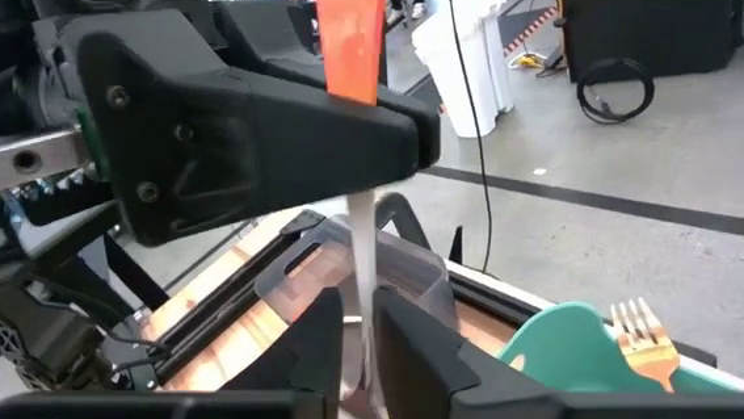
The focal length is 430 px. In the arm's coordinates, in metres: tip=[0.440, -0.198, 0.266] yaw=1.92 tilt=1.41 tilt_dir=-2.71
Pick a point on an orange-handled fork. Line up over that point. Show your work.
Orange-handled fork: pixel (351, 44)
Where the gripper would land: (361, 301)
Gap right in the picture ≈ 0.024 m, after correcting for the viewing angle (in raw pixels, the point is left of the landing spot)
Gap up in the picture ≈ 0.013 m
Picture right, in the arm's axes = (cos(yaw), sin(yaw)) = (cos(1.92), sin(1.92)) = (-0.342, 0.940)
Picture up, in the arm's axes = (-sin(yaw), cos(yaw)) = (-0.940, -0.342)
Move = gap right * picture right + gap up * picture up = 0.024 * (-0.342, 0.940) + 0.013 * (-0.940, -0.342) = (-0.020, 0.018) m
New position = tip + move = (0.440, -0.198) + (-0.020, 0.018) = (0.420, -0.180) m
Distance to move = sqrt((-0.020)^2 + 0.018^2) = 0.027 m
Lined up before moving (within 0.02 m)? 0.027 >= 0.02, so no
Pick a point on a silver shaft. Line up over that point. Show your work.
Silver shaft: pixel (364, 247)
Where the gripper would land: (361, 301)
Gap right in the picture ≈ 0.007 m
Gap up in the picture ≈ 0.004 m
Picture right, in the arm's axes = (cos(yaw), sin(yaw)) = (cos(1.92), sin(1.92)) = (-0.342, 0.940)
Picture up, in the arm's axes = (-sin(yaw), cos(yaw)) = (-0.940, -0.342)
Move = gap right * picture right + gap up * picture up = 0.007 * (-0.342, 0.940) + 0.004 * (-0.940, -0.342) = (-0.006, 0.005) m
New position = tip + move = (0.440, -0.198) + (-0.006, 0.005) = (0.434, -0.193) m
Distance to move = sqrt((-0.006)^2 + 0.005^2) = 0.008 m
Lined up before moving (within 0.02 m)? 0.008 < 0.02, so yes
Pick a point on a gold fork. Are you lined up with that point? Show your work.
Gold fork: pixel (639, 339)
Where the gripper would land: (361, 301)
Gap right in the picture ≈ 0.114 m
Gap up in the picture ≈ 0.113 m, after correcting for the viewing angle (in raw pixels, the point is below the landing spot)
Picture right, in the arm's axes = (cos(yaw), sin(yaw)) = (cos(1.92), sin(1.92)) = (-0.342, 0.940)
Picture up, in the arm's axes = (-sin(yaw), cos(yaw)) = (-0.940, -0.342)
Move = gap right * picture right + gap up * picture up = 0.114 * (-0.342, 0.940) + 0.113 * (-0.940, -0.342) = (-0.145, 0.069) m
New position = tip + move = (0.440, -0.198) + (-0.145, 0.069) = (0.295, -0.129) m
Distance to move = sqrt((-0.145)^2 + 0.069^2) = 0.161 m
Lined up (within 0.02 m)? 0.161 >= 0.02, so no
